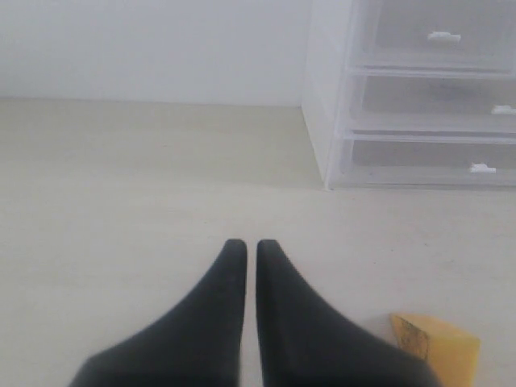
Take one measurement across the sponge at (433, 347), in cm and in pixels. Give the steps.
Real size: about 6.7 cm
Edge pixels: (391, 326), (476, 369)
Size in the image = sqrt((476 - 391)^2 + (369 - 326)^2) = 95 px
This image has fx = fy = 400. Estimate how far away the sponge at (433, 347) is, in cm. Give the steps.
Depth = focal length * real size / size in the image = 400 * 6.7 / 95 = 28.2 cm
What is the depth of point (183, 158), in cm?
52.6
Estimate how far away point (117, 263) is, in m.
0.366
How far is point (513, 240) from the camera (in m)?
0.414
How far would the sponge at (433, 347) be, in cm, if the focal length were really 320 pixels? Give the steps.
Depth = focal length * real size / size in the image = 320 * 6.7 / 95 = 22.6 cm
